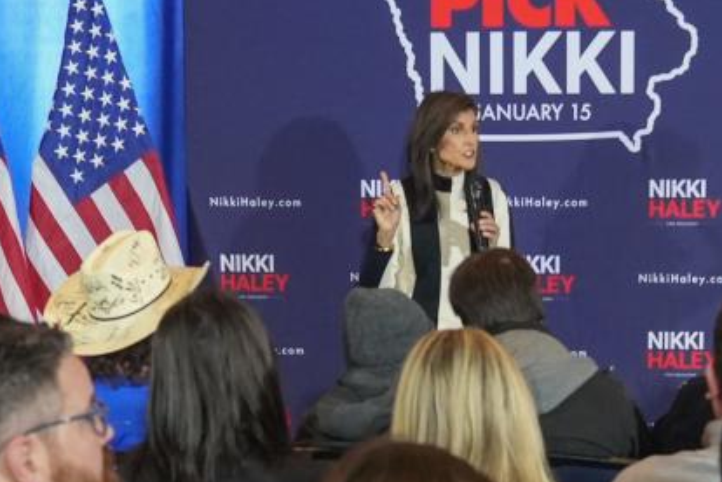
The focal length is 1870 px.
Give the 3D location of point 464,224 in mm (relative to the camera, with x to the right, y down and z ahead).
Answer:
(343, -55, 6173)

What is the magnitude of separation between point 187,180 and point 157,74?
0.83 m

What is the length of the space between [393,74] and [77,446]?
4234 mm

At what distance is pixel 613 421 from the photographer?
14.1 feet

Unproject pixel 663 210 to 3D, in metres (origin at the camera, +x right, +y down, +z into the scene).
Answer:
(1.06, -0.11, 6.55)

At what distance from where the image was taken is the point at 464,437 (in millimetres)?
3203

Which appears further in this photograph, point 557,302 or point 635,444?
point 557,302

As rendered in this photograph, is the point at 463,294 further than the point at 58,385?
Yes

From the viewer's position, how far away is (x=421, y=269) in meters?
6.18

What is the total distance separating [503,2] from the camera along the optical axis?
260 inches

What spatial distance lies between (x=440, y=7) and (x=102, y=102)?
1320 millimetres

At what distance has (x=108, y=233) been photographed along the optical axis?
687 cm

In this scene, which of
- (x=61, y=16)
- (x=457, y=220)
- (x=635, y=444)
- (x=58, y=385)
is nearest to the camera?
(x=58, y=385)

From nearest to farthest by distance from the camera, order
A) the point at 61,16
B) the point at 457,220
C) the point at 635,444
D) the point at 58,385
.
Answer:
1. the point at 58,385
2. the point at 635,444
3. the point at 457,220
4. the point at 61,16

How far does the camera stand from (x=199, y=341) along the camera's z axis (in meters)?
3.47

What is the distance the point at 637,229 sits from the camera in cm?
657

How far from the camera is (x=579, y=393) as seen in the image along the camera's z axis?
170 inches

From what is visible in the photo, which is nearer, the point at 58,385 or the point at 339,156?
the point at 58,385

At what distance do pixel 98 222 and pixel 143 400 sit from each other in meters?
2.59

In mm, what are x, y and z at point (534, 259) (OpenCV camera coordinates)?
(614, 65, 6614)

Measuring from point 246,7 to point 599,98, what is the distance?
1296 mm

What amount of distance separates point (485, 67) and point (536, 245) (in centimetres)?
65

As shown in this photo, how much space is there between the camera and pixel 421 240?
20.3 feet
